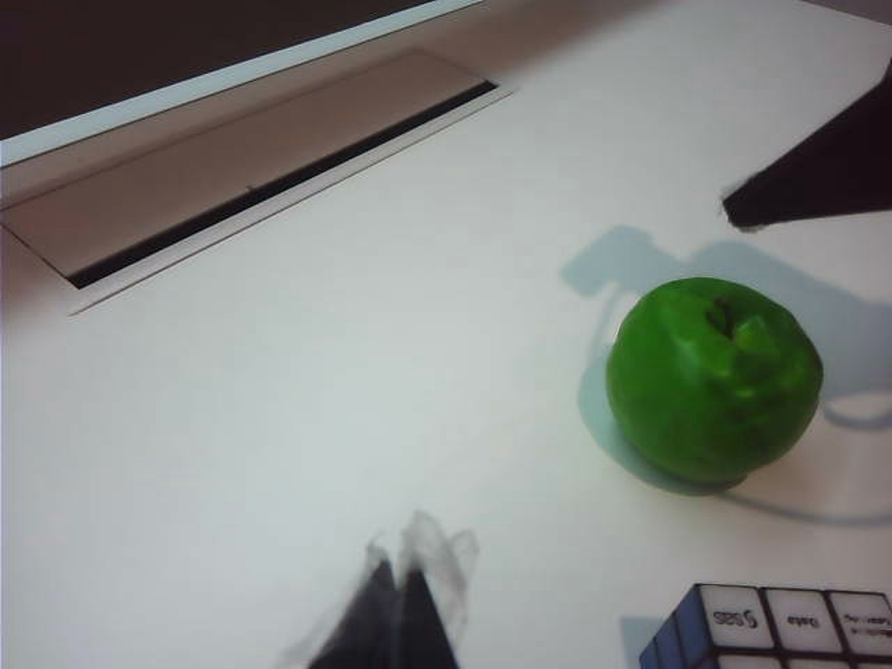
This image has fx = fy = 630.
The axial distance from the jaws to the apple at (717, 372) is 0.13 meters.
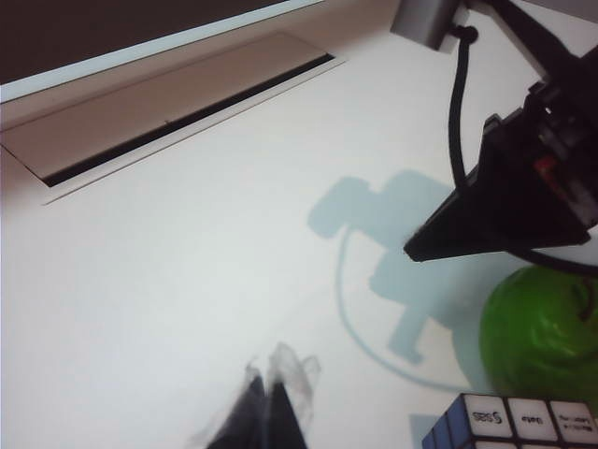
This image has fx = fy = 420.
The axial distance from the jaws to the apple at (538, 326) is 0.09 meters.
